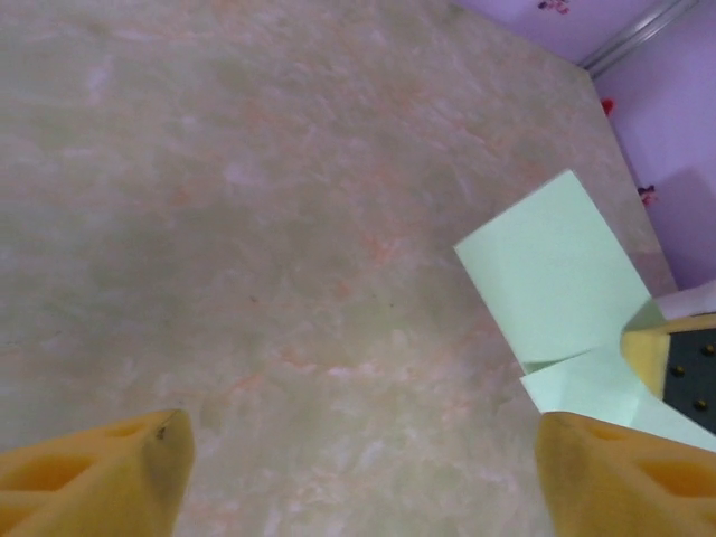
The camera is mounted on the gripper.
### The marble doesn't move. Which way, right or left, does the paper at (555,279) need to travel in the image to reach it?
Left.

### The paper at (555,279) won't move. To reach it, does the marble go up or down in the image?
Down.

